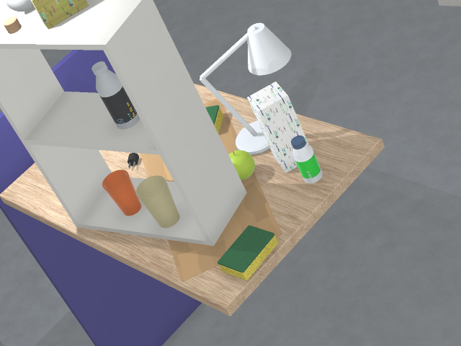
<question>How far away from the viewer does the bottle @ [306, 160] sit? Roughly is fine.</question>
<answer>about 236 cm</answer>
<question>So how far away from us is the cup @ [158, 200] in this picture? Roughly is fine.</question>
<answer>about 238 cm</answer>
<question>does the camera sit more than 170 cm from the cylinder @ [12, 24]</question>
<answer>yep</answer>
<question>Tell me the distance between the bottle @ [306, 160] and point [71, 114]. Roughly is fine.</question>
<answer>about 53 cm</answer>
